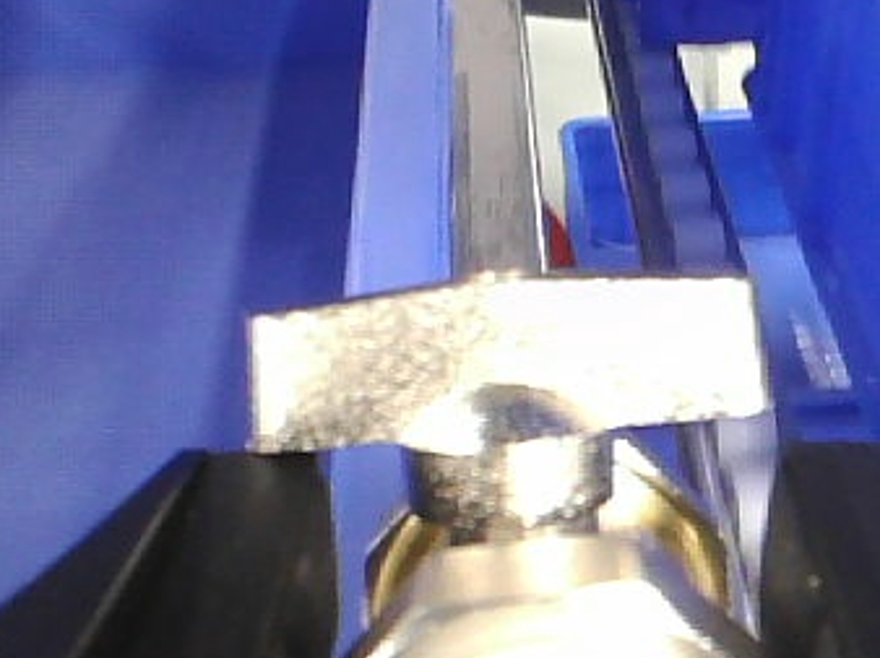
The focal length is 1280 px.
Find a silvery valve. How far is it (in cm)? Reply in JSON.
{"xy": [501, 375], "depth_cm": 10.4}
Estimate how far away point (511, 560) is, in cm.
10.0
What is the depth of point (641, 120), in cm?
59.8
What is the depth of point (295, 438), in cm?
10.8
